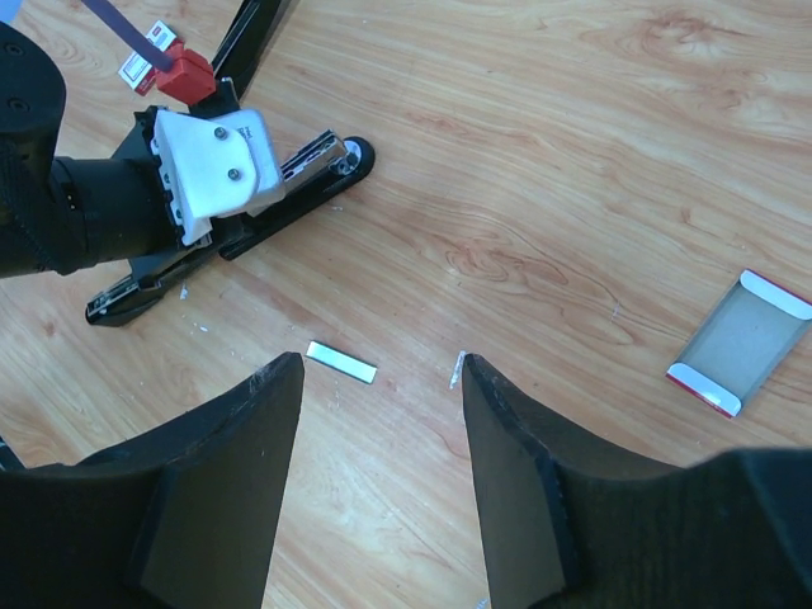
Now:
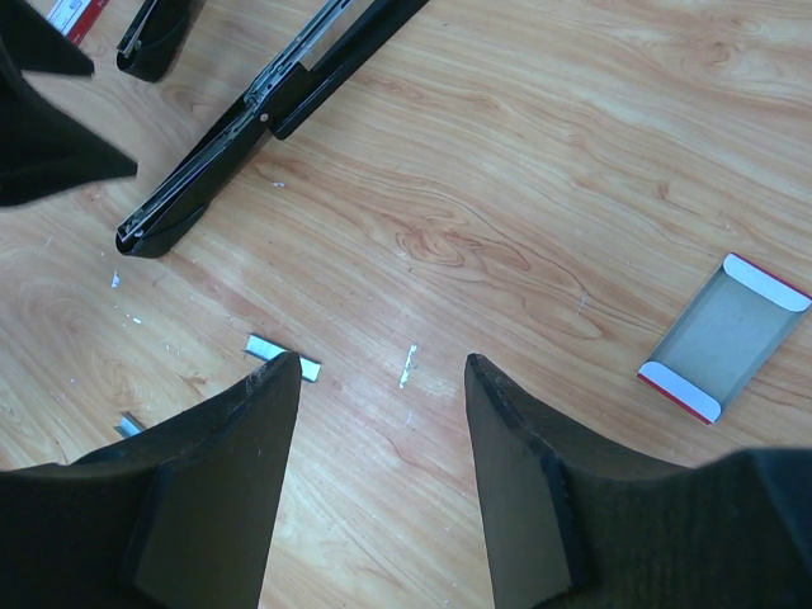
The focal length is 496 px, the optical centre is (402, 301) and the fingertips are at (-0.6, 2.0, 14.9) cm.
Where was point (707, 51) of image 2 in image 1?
[721, 97]
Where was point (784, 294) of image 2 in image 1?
[794, 305]
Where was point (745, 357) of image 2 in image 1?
[761, 360]
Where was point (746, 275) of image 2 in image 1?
[760, 288]
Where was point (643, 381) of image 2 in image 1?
[671, 380]
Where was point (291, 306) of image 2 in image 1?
[349, 316]
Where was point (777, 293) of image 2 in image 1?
[788, 304]
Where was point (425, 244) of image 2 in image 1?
[472, 261]
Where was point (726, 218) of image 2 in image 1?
[741, 240]
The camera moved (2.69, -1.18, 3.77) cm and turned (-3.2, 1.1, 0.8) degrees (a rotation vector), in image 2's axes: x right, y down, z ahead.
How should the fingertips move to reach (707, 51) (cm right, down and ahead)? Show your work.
Match in image 1: (721, 97)
Lens distortion: small, but the shift is too small to rely on once the turn is undone
Estimated depth: about 25.4 cm
Right of the camera: about 15.9 cm
Down from the camera: about -13.0 cm
From the fingertips = (right, down, depth) - fingertips = (15.9, -13.0, 25.4) - (-0.6, 2.0, 14.9) = (16.5, -15.0, 10.5) cm
Between the fingers? no
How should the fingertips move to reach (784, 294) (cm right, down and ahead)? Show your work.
Match in image 1: (794, 305)
Lens distortion: small
Without the rotation = (794, 305) rotated by (3.2, -1.1, -0.8) degrees = (779, 272)
Parallax in y = 272 - 294 = -22 px
Pixels from centre = 272 - 301 = -29 px
Depth = (focal length * move down - pixels from centre * move ahead) / parallax = (496 * (-1.18) - (-29) * 3.77) / (-22) = (-585.28 - (-109.33)) / (-22) = -475.95 / (-22) = 21.6 cm
Right of the camera: about 16.9 cm
Down from the camera: about -0.3 cm
From the fingertips = (right, down, depth) - fingertips = (16.9, -0.3, 21.6) - (-0.6, 2.0, 14.9) = (17.5, -2.3, 6.7) cm
Between the fingers? no
